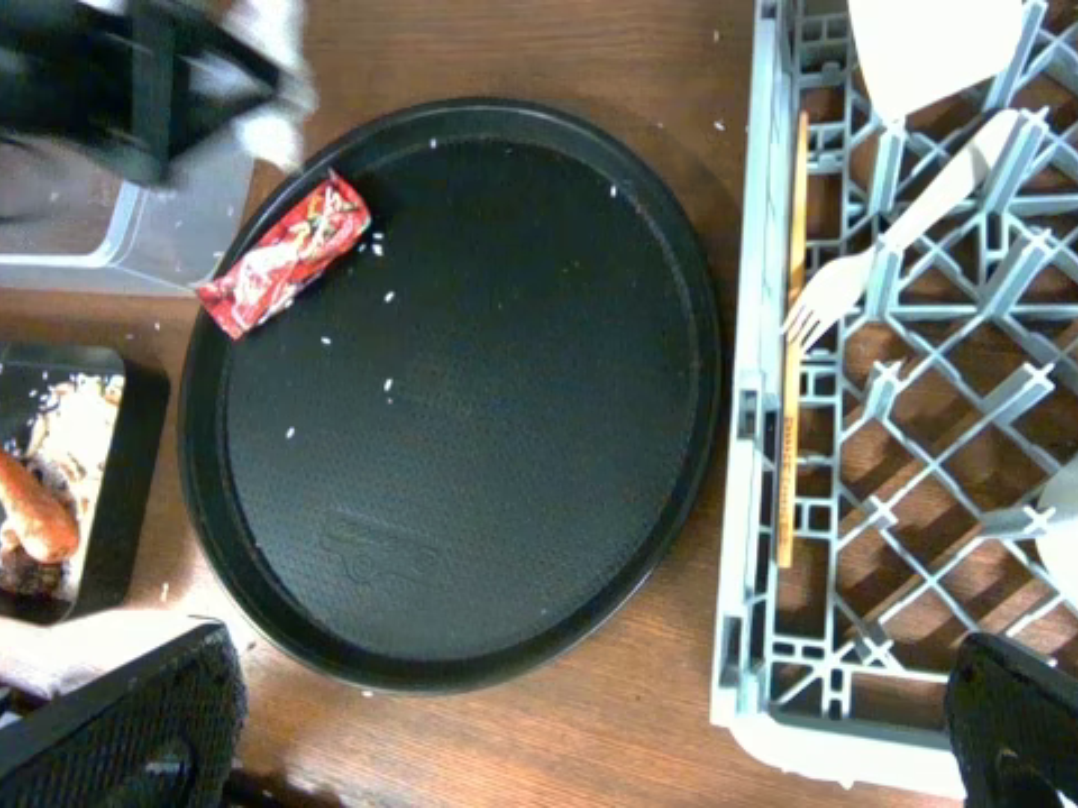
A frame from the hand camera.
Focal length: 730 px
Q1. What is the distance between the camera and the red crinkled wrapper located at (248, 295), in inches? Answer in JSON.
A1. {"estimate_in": 18.9}

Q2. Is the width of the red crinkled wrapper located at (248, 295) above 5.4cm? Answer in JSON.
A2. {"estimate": false}

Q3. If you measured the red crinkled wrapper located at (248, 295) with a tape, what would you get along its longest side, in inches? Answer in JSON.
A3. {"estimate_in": 5.0}

